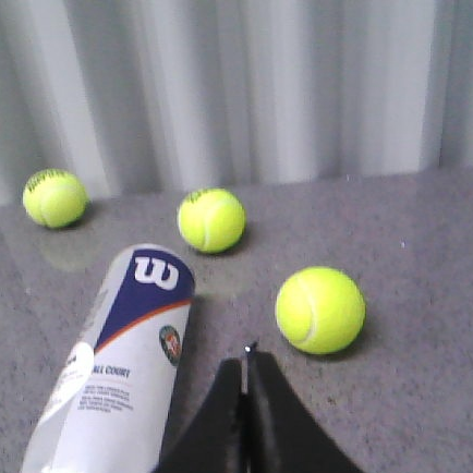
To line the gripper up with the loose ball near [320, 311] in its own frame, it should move 2 inches right and 4 inches down.
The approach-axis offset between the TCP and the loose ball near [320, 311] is 10 inches.
